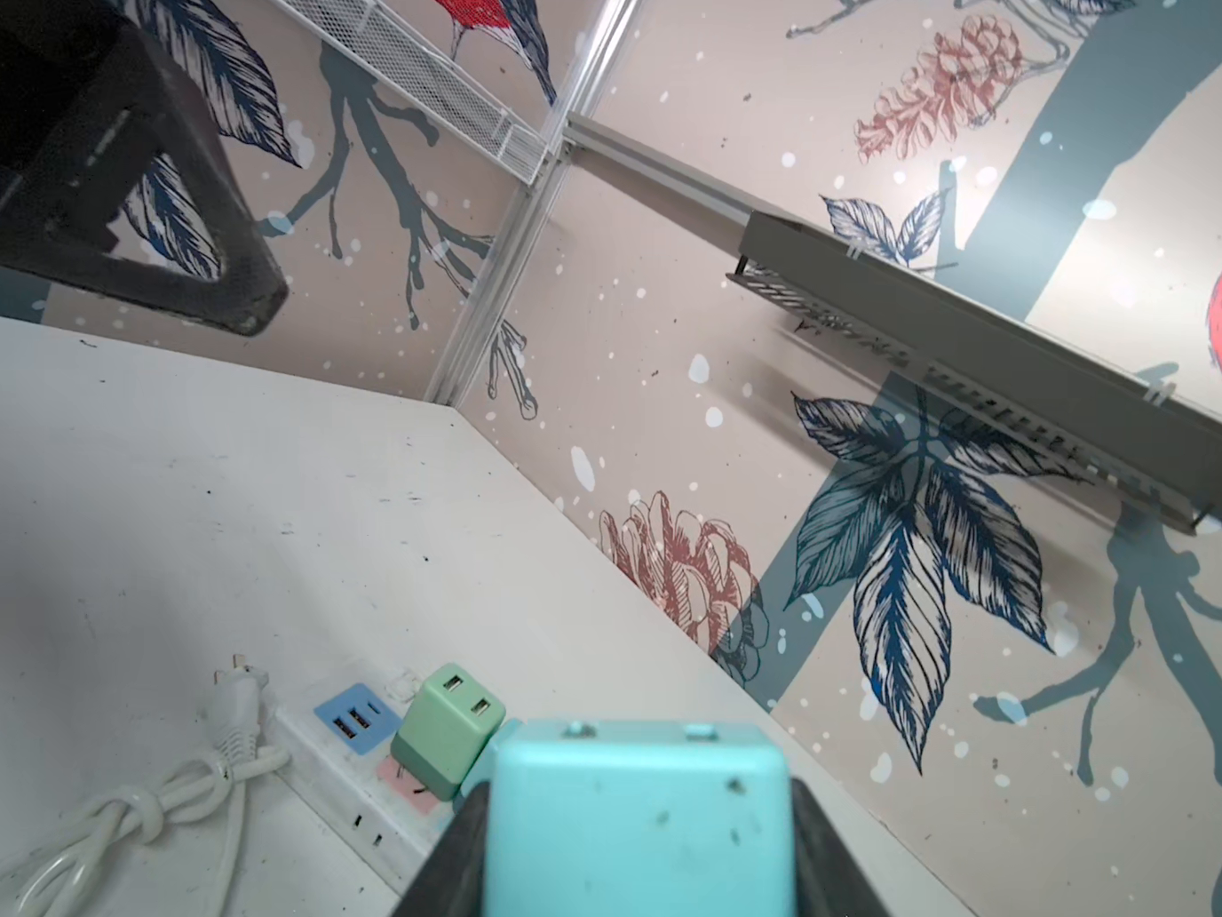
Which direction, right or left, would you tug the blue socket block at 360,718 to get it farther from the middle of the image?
left

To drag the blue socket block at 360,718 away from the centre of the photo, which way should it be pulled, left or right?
left

